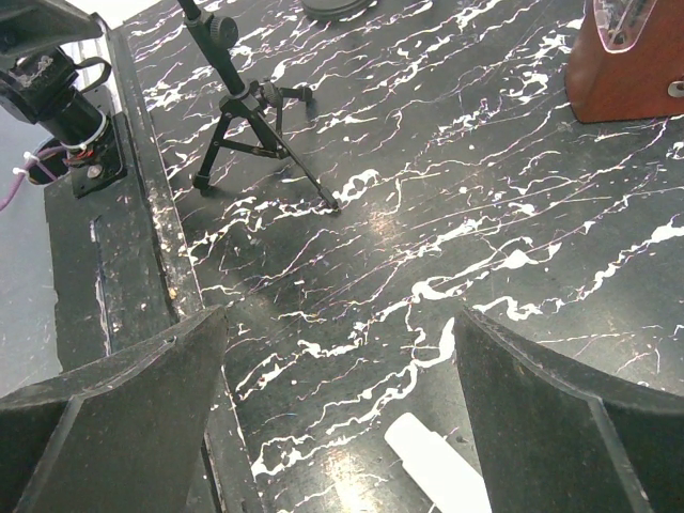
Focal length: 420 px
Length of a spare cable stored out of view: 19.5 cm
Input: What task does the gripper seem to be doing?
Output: Possibly reaching for or releasing the white object
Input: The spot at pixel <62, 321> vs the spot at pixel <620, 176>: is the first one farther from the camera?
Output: Yes.
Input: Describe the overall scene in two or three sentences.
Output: A black surface with white marble-like veins fills most of the view, with two dark gripper fingers reaching in from the bottom. A white object lies between the fingers, a small black tripod stands toward the upper left, and part of a reddish-brown object with a clear window is at the upper right. Some black equipment with a purple cable is at the left edge.
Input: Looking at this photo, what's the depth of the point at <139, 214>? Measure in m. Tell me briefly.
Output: 0.468 m from the camera.
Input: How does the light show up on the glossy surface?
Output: As a few soft, bright reflections
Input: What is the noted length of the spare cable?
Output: 19.5 cm
